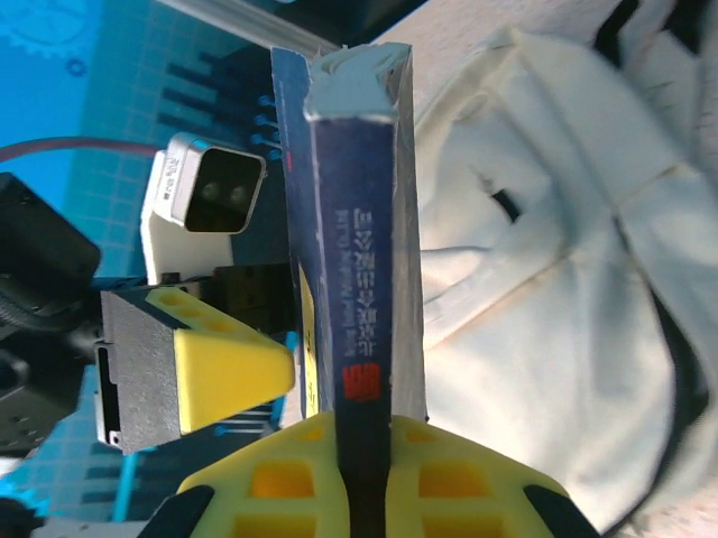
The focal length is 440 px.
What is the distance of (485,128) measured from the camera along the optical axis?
37.6cm

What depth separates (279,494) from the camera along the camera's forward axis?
72mm

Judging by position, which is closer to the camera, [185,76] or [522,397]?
[522,397]

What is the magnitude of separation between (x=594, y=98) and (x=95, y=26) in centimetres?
74.6

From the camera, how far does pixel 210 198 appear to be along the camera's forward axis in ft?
0.684

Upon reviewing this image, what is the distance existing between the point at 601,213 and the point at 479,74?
172 millimetres

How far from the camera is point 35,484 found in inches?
27.27

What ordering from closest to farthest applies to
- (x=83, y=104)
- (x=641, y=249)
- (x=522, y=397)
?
(x=641, y=249) < (x=522, y=397) < (x=83, y=104)

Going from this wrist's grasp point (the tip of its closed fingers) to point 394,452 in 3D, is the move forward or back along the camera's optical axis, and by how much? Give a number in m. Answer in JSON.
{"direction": "back", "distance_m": 0.021}

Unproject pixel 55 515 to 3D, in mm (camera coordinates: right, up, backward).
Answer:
(-502, -398, -716)

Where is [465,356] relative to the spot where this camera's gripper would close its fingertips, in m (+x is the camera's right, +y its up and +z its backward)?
(0.085, -0.034, -0.270)

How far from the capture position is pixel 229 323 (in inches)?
6.12

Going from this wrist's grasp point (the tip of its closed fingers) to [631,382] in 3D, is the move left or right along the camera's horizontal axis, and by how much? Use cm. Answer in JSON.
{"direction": "right", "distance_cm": 16.0}

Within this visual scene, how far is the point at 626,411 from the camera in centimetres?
25.8

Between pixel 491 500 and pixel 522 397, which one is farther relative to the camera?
pixel 522 397

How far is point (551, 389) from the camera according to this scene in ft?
0.939

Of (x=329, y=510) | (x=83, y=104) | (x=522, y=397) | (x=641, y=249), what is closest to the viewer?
(x=329, y=510)

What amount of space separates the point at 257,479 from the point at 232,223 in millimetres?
176

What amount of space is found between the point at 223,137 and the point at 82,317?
2.050ft

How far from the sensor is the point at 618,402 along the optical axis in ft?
0.856

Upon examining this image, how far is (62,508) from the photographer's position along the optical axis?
28.18 inches

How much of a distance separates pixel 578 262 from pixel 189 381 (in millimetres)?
254

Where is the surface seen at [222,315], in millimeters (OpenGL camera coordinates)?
(-50, -15, -160)

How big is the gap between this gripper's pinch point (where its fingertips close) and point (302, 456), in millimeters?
24

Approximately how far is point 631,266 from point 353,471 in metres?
0.268

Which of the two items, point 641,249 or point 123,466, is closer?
point 641,249

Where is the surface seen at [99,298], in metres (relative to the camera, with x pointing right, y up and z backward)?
(-0.146, -0.014, -0.244)
